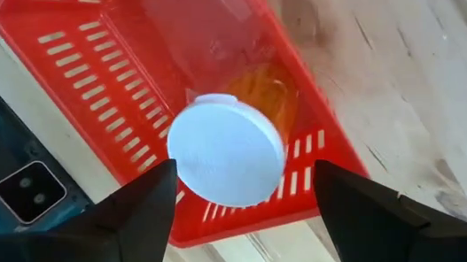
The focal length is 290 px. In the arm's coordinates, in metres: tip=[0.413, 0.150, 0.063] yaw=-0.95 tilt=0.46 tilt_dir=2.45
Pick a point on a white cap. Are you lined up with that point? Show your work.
White cap: pixel (226, 148)
Spot straight below the gripper: (249, 170)
Error right in the picture ~ -0.008 m
Error up in the picture ~ 0.009 m
Picture right, in the arm's axes = (cos(yaw), sin(yaw)) = (cos(-0.95), sin(-0.95)) = (0.582, -0.813)
Picture up, in the arm's axes = (-sin(yaw), cos(yaw)) = (0.813, 0.582)
Move = error right * picture right + error up * picture up = -0.008 * (0.582, -0.813) + 0.009 * (0.813, 0.582) = (0.003, 0.012) m
New position = tip + move = (0.413, 0.150) + (0.003, 0.012) = (0.416, 0.162) m
Length of the move = sqrt(0.003**2 + 0.012**2) = 0.012 m
Lined up (within 0.02 m)? 0.012 < 0.02, so yes
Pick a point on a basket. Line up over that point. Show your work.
Basket: pixel (129, 33)
Spot straight below the gripper: (249, 170)
Error right in the picture ~ -0.100 m
Error up in the picture ~ 0.034 m
Picture right, in the arm's axes = (cos(yaw), sin(yaw)) = (cos(-0.95), sin(-0.95)) = (0.582, -0.813)
Picture up, in the arm's axes = (-sin(yaw), cos(yaw)) = (0.813, 0.582)
Move = error right * picture right + error up * picture up = -0.100 * (0.582, -0.813) + 0.034 * (0.813, 0.582) = (-0.031, 0.101) m
New position = tip + move = (0.413, 0.150) + (-0.031, 0.101) = (0.382, 0.251) m
Length of the move = sqrt((-0.031)**2 + 0.101**2) = 0.106 m
Lined up already (within 0.02 m)? 0.106 >= 0.02, so no
